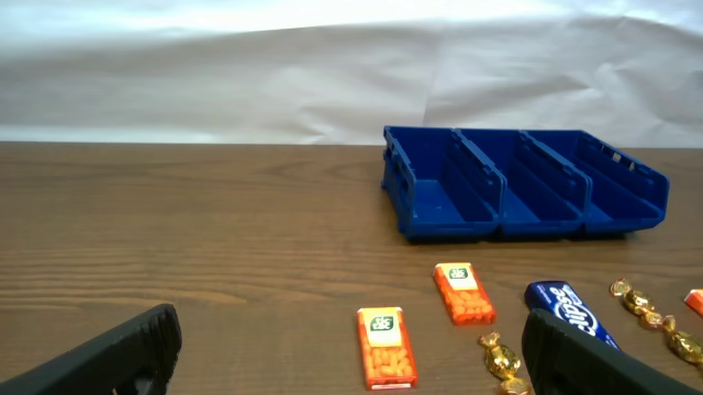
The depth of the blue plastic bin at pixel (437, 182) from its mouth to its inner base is 79 mm.
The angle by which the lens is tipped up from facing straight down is 58°.
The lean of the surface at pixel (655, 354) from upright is 90°.
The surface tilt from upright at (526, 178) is 2°.
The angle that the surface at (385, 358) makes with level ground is 3°.
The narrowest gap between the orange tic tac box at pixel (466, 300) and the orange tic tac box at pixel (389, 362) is 45 mm.
